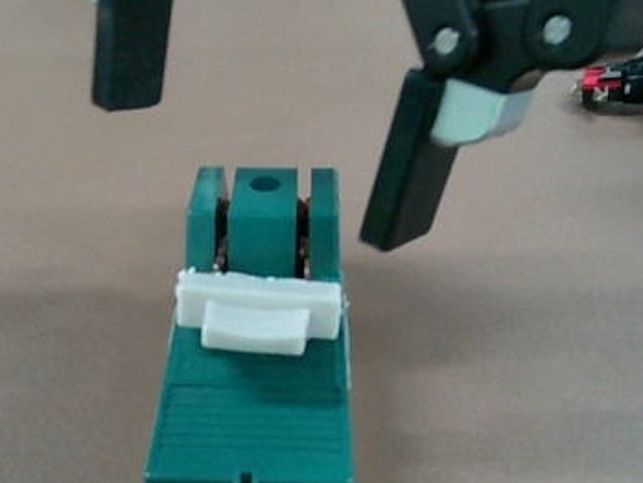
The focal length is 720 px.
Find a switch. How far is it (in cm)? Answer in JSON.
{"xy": [255, 415], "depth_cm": 15.9}
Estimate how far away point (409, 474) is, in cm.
18.2
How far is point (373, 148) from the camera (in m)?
0.326
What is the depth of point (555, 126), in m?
0.337
